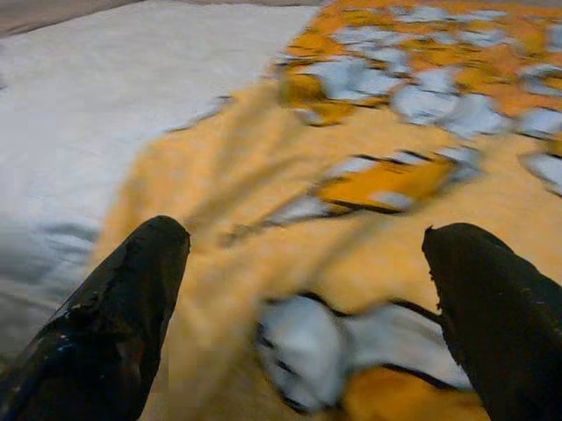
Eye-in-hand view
Can you tell me which is farther away, the surface at x=179, y=42 or the surface at x=378, y=399? -> The surface at x=179, y=42
Report the depth value at the surface at x=248, y=366. -> Around 31.3 cm
The surface at x=459, y=180 and the surface at x=378, y=399: distance? -> Around 23.1 cm
Is the surface at x=289, y=184 nearer than 70 cm to the camera or not? Yes or no? -> Yes
I'd like the distance from the camera to the surface at x=459, y=180. -> Around 37.4 cm
